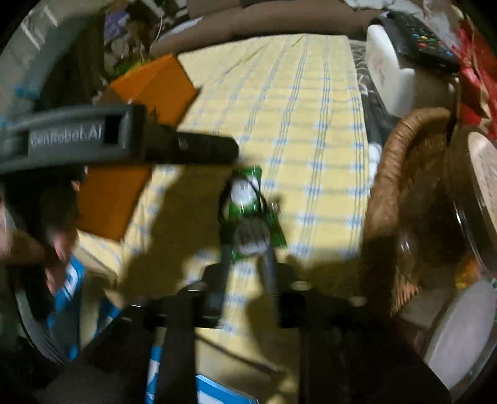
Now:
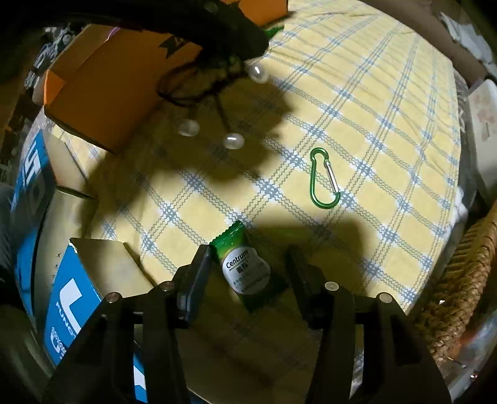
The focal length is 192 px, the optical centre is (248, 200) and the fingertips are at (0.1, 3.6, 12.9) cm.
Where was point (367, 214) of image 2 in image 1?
[285, 213]
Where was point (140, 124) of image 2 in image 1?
[130, 216]
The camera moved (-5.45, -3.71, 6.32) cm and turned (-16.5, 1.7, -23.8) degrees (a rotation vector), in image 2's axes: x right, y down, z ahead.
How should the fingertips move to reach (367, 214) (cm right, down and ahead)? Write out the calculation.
In image 1: (285, 213)
Lens distortion: too large to triangulate
Depth ≈ 11.7 cm
Right of the camera ≈ 8.4 cm
Down from the camera ≈ 1.0 cm
From the fingertips = (right, down, depth) - fingertips = (8.4, 1.0, 11.7) - (0.1, 3.6, 12.9) = (8.3, -2.6, -1.2) cm
Between the fingers? no
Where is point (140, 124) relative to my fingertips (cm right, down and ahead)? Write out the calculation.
In image 1: (130, 216)
Lens distortion: too large to triangulate
Depth ≈ 15.6 cm
Right of the camera ≈ -10.5 cm
Down from the camera ≈ -7.5 cm
From the fingertips = (right, down, depth) - fingertips = (-10.5, -7.5, 15.6) - (0.1, 3.6, 12.9) = (-10.6, -11.1, 2.7) cm
Between the fingers? no
